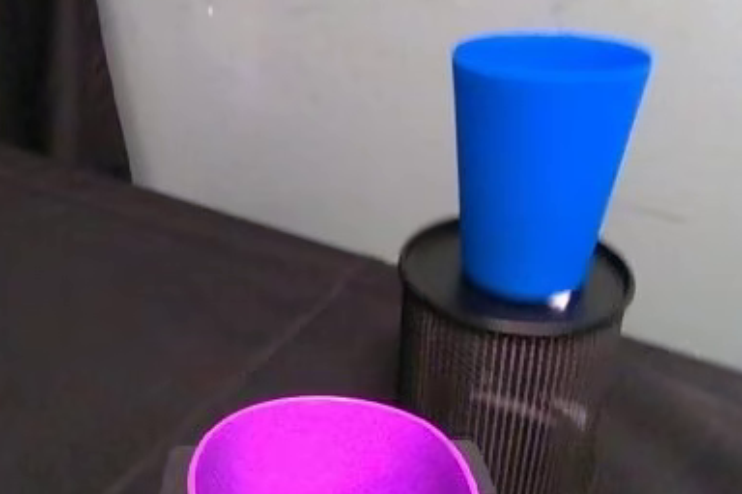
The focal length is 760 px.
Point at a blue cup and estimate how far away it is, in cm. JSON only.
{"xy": [545, 103], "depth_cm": 22.7}
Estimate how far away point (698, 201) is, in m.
0.612
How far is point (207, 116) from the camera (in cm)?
93.7
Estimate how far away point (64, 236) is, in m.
0.534
